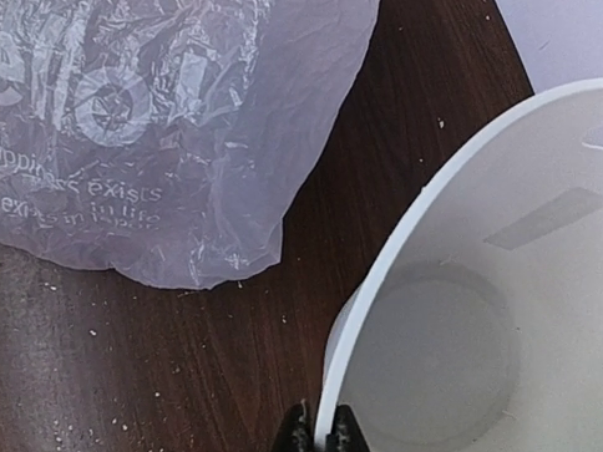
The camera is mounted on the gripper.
(1) closer one? point column 218, row 423 / point column 33, row 209
Options: point column 218, row 423 | point column 33, row 209
Solution: point column 33, row 209
(2) Need the farther of point column 132, row 265 and point column 602, row 283 from the camera.
Options: point column 602, row 283 | point column 132, row 265
Solution: point column 132, row 265
(3) How far off is point column 244, row 262 from whoever took this picture?
Options: 38.1 centimeters | 104.0 centimeters | 23.1 centimeters | 63.0 centimeters
Solution: 23.1 centimeters
